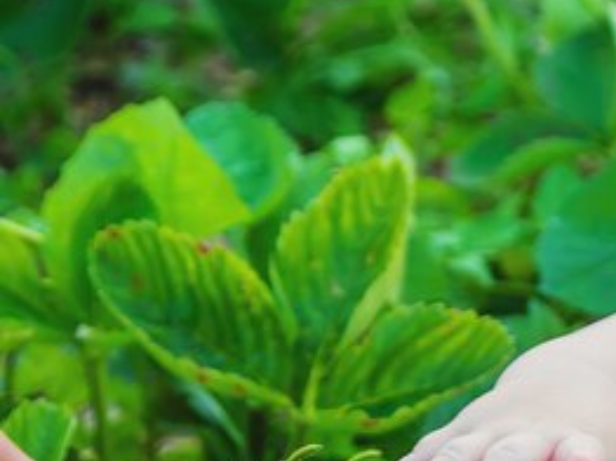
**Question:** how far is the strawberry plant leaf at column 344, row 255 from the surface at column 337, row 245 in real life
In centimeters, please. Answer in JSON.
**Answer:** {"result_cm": 0.4}

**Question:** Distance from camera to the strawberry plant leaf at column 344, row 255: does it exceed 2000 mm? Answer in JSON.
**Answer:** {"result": false}

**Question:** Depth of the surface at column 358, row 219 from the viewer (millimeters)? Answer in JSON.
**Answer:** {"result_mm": 890}

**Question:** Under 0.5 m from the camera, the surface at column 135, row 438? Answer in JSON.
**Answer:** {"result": false}

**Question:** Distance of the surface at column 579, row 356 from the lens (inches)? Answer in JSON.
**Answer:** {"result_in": 31.2}

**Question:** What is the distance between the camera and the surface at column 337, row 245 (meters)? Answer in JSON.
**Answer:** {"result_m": 0.891}

